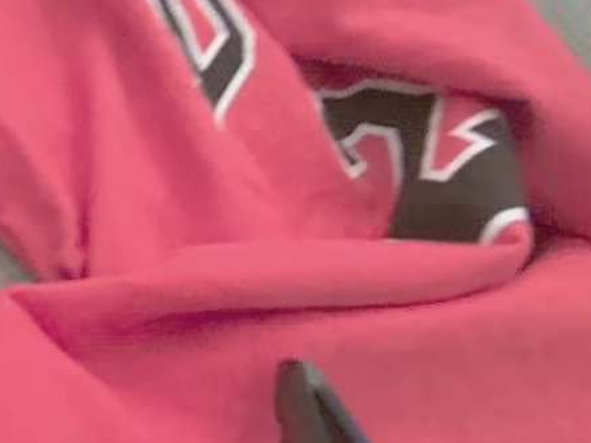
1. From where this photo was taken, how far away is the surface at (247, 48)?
15.4 cm
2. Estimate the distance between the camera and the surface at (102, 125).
13.3 cm
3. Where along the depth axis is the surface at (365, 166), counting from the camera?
15.5 cm
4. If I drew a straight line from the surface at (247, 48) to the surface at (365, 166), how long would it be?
3.7 cm
